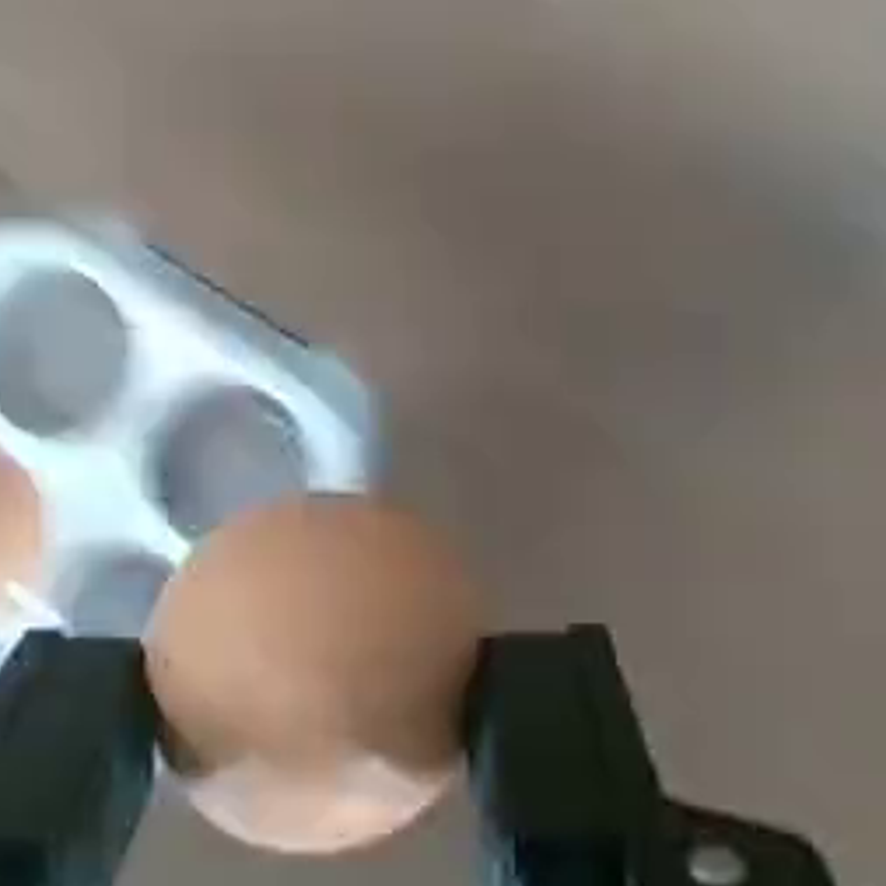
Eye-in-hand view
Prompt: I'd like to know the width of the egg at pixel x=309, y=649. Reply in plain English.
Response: My estimate is 31 millimeters.

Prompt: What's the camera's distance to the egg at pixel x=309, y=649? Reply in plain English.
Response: 126 millimeters.

